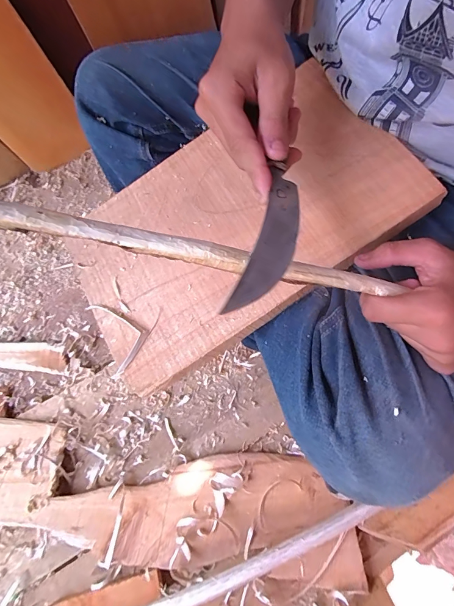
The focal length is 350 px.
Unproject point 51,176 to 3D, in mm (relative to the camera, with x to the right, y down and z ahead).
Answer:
(-277, -208, 576)

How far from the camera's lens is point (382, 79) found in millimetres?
257

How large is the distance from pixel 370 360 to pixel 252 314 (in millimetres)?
101

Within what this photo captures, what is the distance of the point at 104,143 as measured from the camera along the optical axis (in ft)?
1.250

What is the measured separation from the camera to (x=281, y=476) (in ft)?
1.448

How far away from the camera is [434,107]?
0.782 ft

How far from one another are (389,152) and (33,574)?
1.942 feet

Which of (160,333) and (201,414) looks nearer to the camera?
(160,333)

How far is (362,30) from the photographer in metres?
0.247

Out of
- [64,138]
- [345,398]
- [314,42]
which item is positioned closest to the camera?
[345,398]

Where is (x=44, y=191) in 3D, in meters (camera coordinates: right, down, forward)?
(-0.285, -0.183, 0.573)

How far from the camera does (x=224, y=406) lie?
0.480m

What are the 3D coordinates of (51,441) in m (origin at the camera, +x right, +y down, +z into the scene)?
(-0.205, 0.160, 0.476)

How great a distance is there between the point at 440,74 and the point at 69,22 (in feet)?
1.434

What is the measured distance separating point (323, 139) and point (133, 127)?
204mm

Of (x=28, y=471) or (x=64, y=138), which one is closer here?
(x=28, y=471)

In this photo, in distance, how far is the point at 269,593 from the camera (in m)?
0.432

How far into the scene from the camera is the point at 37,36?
15.71 inches

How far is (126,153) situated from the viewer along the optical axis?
1.203 ft

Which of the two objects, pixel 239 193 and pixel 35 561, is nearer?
pixel 239 193

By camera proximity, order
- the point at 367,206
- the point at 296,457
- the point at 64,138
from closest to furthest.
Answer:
the point at 367,206 < the point at 296,457 < the point at 64,138

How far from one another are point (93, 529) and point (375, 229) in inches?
17.62

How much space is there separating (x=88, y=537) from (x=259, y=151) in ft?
1.505
